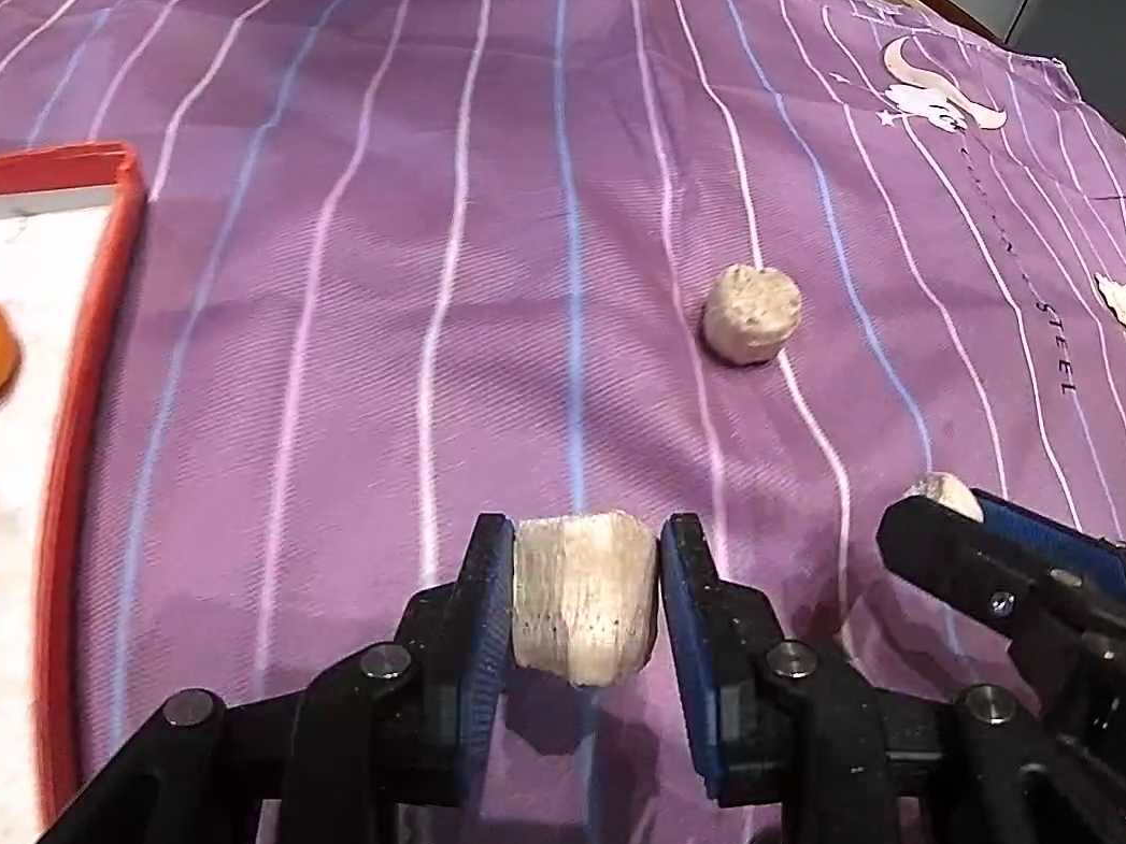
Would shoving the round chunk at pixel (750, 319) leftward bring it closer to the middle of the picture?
yes
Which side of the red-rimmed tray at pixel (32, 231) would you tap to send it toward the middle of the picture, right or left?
left
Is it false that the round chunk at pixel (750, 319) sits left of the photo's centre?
yes
